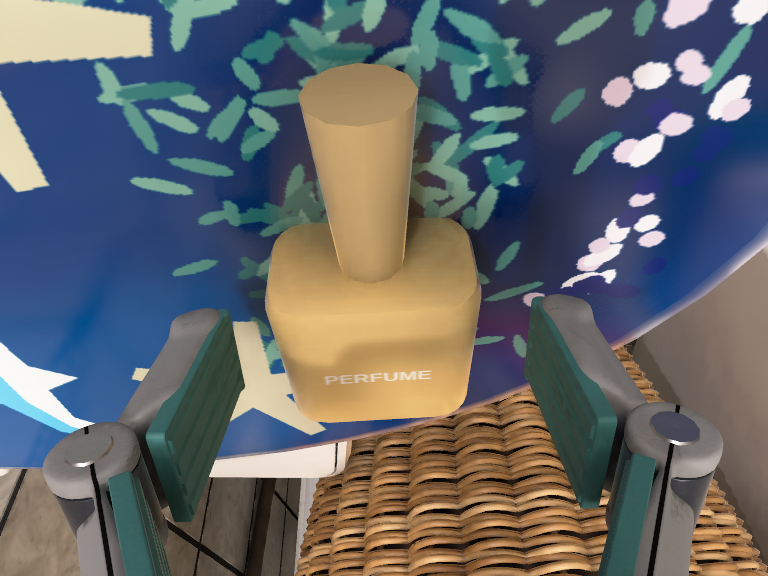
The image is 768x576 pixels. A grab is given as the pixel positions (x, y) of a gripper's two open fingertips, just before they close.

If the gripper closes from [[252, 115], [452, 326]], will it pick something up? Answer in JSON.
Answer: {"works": false, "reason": "finger_hits_object"}

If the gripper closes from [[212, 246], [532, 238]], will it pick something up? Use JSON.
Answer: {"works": true}

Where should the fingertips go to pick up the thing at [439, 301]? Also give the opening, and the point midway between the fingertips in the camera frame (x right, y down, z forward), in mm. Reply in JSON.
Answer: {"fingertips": [[229, 253], [517, 241]], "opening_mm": 74, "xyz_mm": [-3, -10, 141]}

